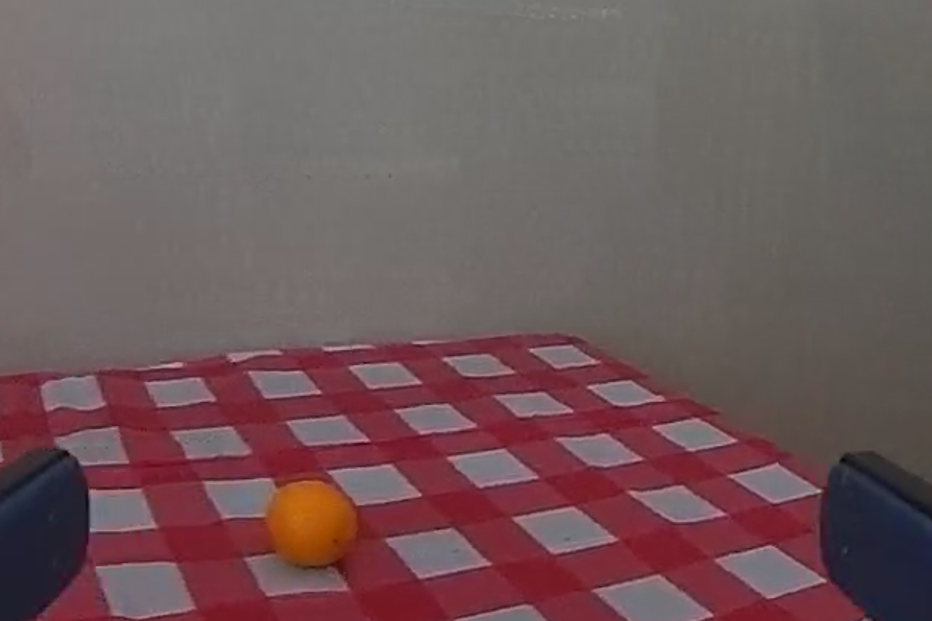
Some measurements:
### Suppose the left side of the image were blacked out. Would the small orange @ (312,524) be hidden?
Yes.

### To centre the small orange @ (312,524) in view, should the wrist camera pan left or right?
Left.

